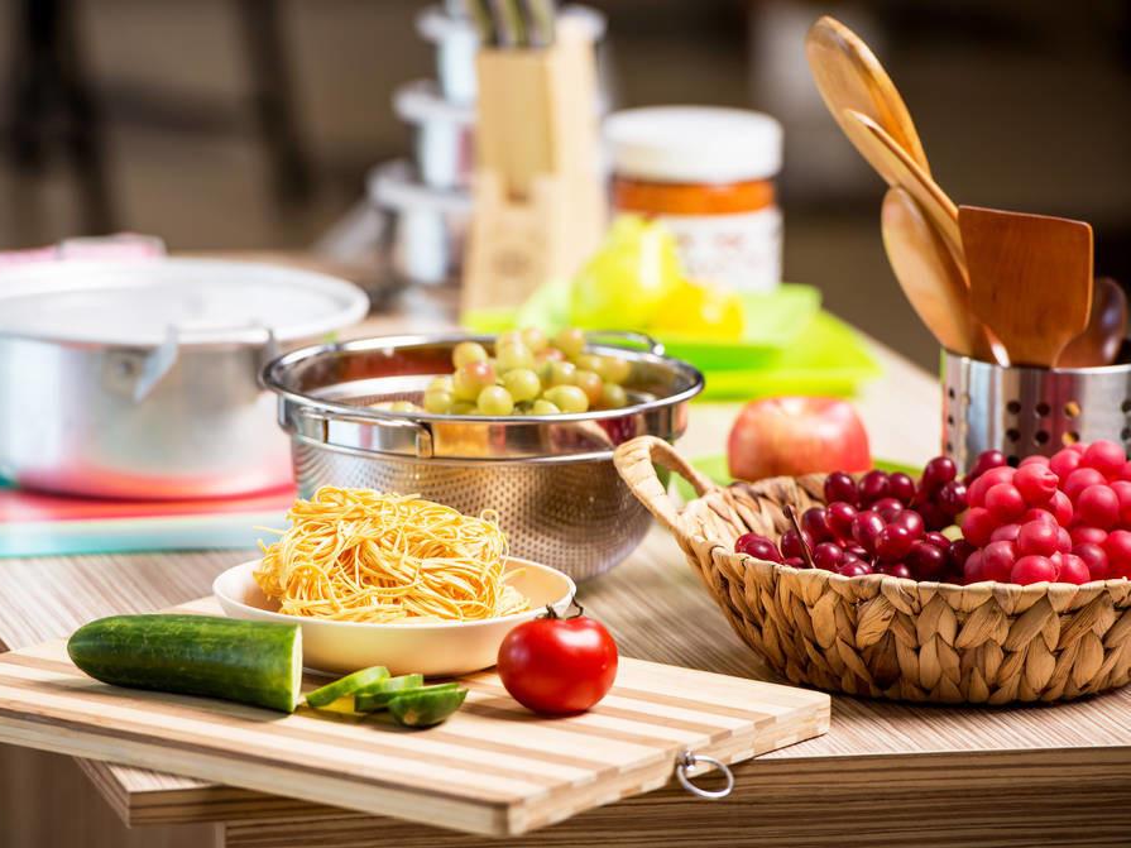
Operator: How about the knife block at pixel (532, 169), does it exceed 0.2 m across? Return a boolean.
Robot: False
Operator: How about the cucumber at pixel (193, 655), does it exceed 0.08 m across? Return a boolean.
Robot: False
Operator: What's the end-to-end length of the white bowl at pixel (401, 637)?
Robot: 0.195 m.
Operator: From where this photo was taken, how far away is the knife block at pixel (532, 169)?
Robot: 2.824 m.
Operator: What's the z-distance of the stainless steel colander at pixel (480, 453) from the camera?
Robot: 1.968 m.
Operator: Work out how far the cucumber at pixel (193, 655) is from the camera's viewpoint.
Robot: 1.750 m.
